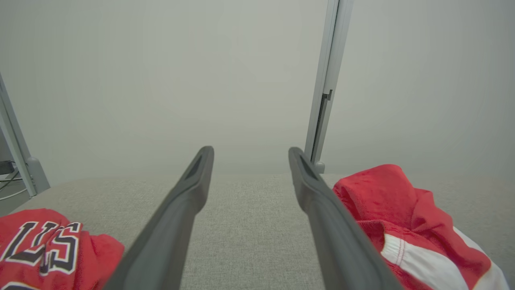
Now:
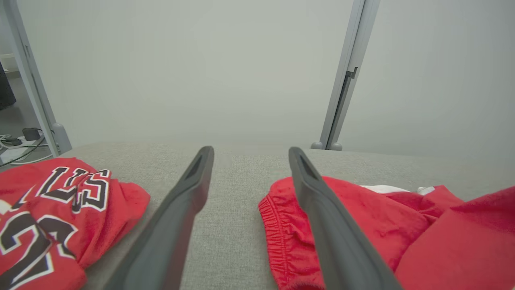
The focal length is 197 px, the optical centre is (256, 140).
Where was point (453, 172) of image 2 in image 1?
[428, 191]
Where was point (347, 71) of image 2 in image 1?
[323, 94]
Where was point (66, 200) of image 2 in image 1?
[33, 263]
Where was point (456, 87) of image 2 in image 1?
[425, 104]
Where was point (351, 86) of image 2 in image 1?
[328, 108]
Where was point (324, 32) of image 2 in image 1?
[299, 60]
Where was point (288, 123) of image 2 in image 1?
[271, 146]
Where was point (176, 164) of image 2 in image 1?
[154, 204]
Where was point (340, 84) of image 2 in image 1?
[318, 107]
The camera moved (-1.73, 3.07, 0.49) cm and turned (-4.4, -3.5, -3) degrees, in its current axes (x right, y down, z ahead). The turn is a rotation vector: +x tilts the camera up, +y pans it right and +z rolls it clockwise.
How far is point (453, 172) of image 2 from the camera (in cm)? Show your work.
Same point in image 1: (428, 191)
Lens distortion: too large to triangulate
Depth ≈ 36.5 cm
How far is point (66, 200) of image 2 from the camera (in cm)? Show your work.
Same point in image 1: (33, 263)
Lens distortion: too large to triangulate
Depth ≈ 18.1 cm
